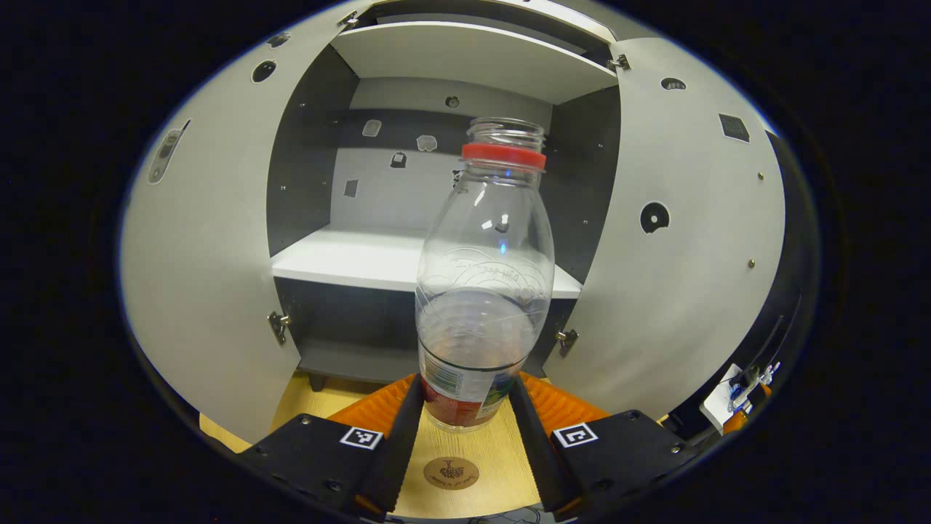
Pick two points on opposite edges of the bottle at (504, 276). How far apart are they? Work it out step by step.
Real span: about 5.3 cm
Edge pixels: (418, 267), (553, 282)
Span in the image = sqrt((553 - 418)^2 + (282 - 267)^2) = 136 px
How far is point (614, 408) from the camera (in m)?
0.201
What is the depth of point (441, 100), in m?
0.415
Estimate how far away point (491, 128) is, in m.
0.069
